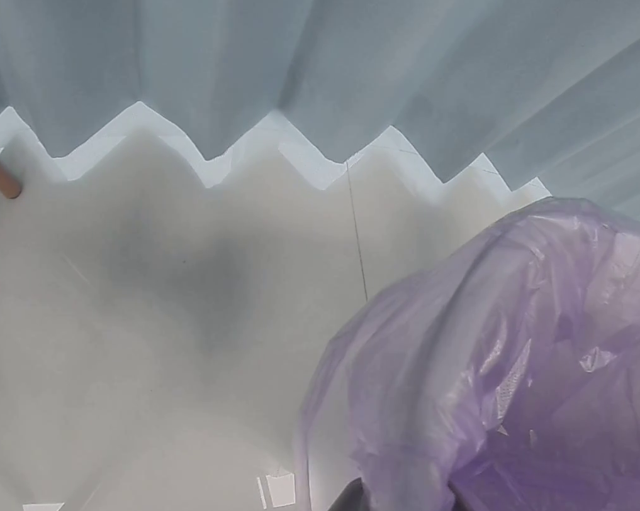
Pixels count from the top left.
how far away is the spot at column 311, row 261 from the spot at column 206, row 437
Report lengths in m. 0.265 meters
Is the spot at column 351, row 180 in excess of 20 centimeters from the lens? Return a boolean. True
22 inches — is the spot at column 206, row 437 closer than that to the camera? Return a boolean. True
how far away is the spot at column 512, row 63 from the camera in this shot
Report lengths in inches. 13.9 inches
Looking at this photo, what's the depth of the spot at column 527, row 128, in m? 0.517 meters
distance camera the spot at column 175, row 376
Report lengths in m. 0.360 meters
